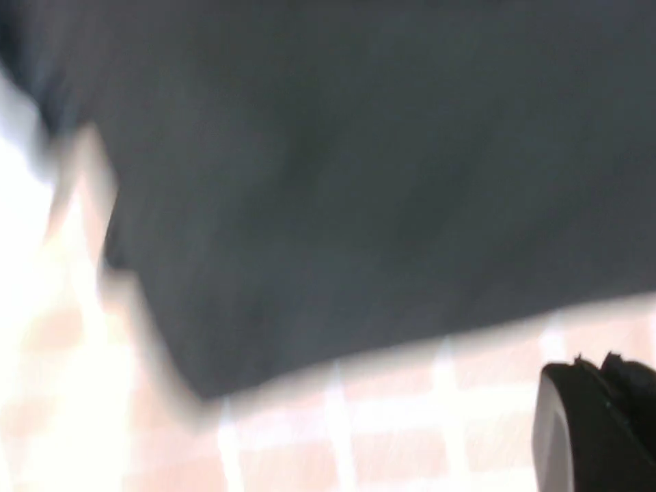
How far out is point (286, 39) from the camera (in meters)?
0.240

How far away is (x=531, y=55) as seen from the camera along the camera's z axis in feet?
0.776

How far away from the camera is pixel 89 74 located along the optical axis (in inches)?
9.50

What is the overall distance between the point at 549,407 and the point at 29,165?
0.214 m

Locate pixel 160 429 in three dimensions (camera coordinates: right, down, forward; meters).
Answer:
(-0.069, 0.076, 0.257)

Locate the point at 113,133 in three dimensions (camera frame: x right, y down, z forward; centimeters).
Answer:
(-8.3, -4.4, 24.5)

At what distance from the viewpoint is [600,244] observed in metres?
0.244

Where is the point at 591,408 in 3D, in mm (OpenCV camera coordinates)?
(41, 26, 96)

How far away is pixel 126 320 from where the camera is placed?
25.3 cm

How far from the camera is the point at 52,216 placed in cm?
25.0

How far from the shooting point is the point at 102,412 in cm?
25.6

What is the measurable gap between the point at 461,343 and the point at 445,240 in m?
0.043

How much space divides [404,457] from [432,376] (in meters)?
0.037

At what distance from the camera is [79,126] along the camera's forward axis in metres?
0.245

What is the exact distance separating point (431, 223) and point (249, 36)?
0.101m

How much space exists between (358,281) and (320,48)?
0.303 ft

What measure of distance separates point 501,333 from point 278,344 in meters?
0.091

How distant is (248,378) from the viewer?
0.254 m
